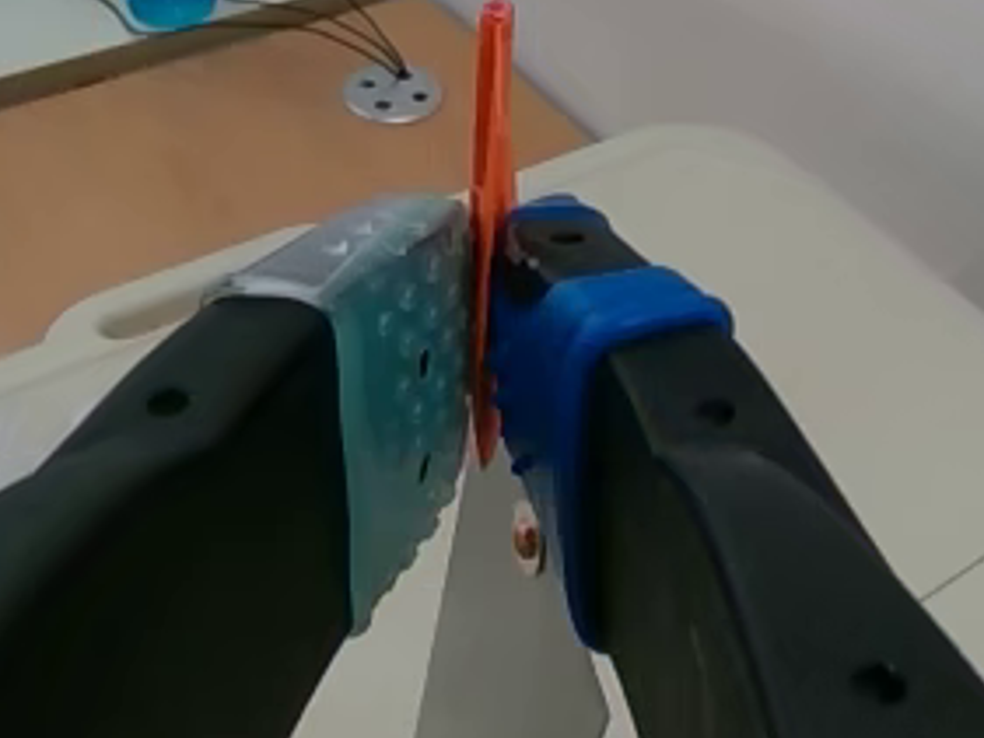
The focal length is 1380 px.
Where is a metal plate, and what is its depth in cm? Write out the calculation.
Position in the image: (379, 96)
Edges: (344, 96), (439, 96)
Size in the image = 439 - 344 = 95 px
Actual size: about 7.1 cm
Distance = focal length * actual size / size in the image = 1380 * 7.1 / 95 = 103.1 cm
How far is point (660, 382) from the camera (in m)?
0.096
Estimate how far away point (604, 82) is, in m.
0.998
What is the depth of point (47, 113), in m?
0.990
